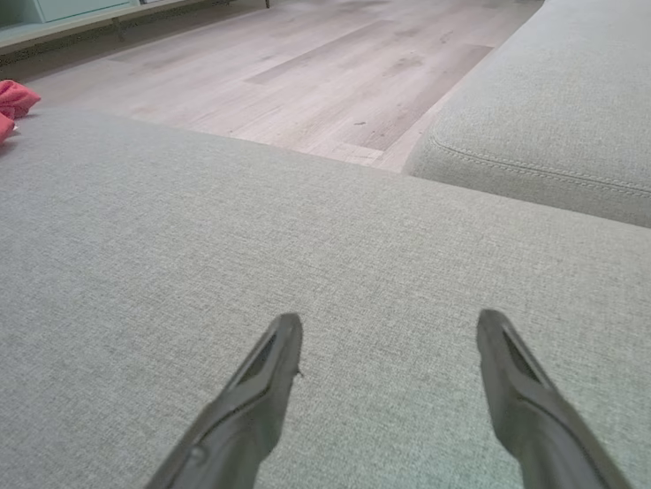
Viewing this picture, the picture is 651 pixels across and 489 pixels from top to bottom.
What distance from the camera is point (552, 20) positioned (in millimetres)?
815

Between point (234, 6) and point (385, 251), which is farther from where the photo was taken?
point (234, 6)

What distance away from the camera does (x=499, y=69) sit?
0.60m

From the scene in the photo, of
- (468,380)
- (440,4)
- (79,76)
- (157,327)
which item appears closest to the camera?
(468,380)

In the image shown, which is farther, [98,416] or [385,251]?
[385,251]

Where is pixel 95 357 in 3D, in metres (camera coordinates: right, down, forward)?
(-0.096, 0.048, 0.190)

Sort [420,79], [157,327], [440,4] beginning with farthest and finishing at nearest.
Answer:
[440,4] > [420,79] > [157,327]

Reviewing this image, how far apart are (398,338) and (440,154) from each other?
0.33 m

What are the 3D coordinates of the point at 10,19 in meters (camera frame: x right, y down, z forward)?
(-1.229, -0.875, 1.907)

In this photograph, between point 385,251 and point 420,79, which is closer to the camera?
point 385,251

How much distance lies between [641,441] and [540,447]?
0.353 ft

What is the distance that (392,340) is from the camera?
18.1 cm

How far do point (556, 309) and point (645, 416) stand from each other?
0.06 meters

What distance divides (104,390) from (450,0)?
3.44 metres

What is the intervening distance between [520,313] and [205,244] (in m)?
0.17

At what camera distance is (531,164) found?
0.41 metres

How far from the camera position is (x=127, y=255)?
247 mm

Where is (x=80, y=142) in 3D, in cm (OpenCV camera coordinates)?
(-20.2, -8.3, 39.6)

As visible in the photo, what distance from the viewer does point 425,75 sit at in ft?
5.67

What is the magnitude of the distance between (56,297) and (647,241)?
0.33 meters

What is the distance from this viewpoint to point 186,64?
6.438 ft

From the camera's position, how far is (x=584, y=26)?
28.53 inches

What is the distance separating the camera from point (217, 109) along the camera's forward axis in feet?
5.04
